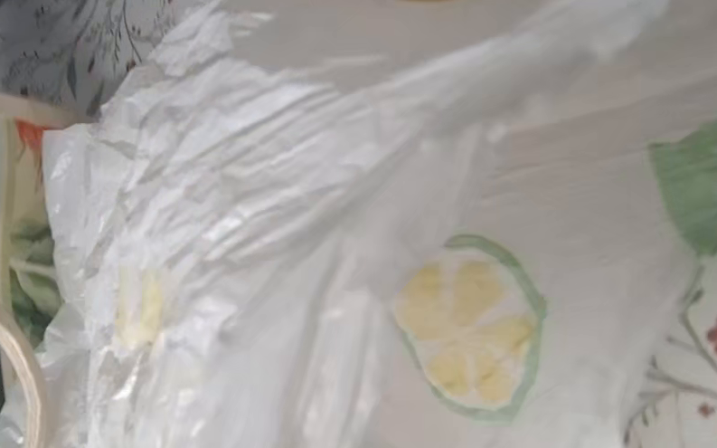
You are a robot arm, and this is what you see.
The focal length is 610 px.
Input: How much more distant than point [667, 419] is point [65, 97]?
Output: 23.0cm
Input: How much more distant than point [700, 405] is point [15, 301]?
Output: 11.1cm
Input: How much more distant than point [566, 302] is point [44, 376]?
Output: 5.6cm
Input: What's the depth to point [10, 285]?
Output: 31.3cm
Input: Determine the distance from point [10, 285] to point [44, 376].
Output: 6.7cm
